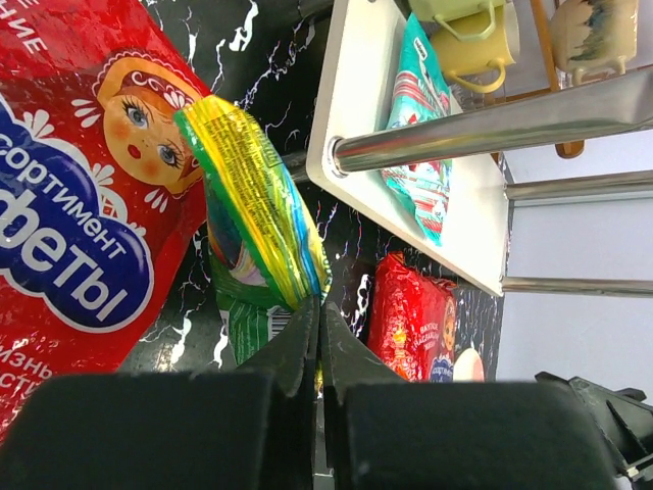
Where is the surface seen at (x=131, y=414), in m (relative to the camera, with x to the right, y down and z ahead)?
(-0.016, 0.013, 0.031)

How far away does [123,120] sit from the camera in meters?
0.175

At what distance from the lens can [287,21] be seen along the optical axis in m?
0.341

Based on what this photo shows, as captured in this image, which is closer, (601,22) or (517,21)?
(601,22)

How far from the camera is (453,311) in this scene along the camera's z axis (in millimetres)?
539

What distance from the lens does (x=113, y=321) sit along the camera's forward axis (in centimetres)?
16.7

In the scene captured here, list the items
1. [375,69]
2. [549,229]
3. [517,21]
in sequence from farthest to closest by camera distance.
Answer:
[549,229], [517,21], [375,69]

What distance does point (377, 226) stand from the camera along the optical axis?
17.98 inches

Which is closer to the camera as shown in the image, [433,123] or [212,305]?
[433,123]

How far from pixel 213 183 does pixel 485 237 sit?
0.521 m

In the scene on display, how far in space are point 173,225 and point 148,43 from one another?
9.0 centimetres

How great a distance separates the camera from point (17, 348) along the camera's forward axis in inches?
5.37

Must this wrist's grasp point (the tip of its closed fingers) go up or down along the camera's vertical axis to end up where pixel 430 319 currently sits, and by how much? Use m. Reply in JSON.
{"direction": "down", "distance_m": 0.060}

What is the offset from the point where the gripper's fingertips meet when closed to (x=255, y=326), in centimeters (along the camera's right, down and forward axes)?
(-2.6, 1.0, 0.3)

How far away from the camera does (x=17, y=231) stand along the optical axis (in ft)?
0.463

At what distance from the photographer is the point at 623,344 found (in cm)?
78.8

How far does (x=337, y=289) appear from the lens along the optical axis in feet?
1.292

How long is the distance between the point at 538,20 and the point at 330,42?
0.297 meters

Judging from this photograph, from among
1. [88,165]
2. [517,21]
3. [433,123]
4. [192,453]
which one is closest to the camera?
[192,453]

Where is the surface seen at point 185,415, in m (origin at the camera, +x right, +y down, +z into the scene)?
(-0.012, 0.014, 0.033)

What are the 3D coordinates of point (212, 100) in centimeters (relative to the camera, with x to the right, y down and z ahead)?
(-3.6, -4.7, 12.5)

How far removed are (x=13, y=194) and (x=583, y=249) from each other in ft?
3.421

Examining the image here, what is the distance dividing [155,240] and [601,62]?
0.542m

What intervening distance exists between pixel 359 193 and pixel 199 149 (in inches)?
7.79

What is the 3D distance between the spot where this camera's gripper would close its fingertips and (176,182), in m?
0.101

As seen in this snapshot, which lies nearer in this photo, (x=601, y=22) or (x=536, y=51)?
(x=601, y=22)

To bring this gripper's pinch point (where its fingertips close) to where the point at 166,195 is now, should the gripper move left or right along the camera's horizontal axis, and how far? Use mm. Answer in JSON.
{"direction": "left", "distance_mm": 76}
